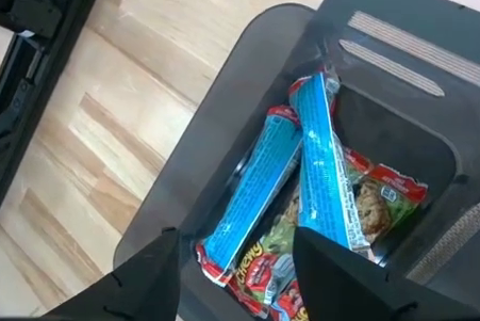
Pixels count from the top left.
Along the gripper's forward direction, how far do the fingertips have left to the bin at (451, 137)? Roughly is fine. Close to 10 centimetres.
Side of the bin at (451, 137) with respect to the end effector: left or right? Going by the photo, right.
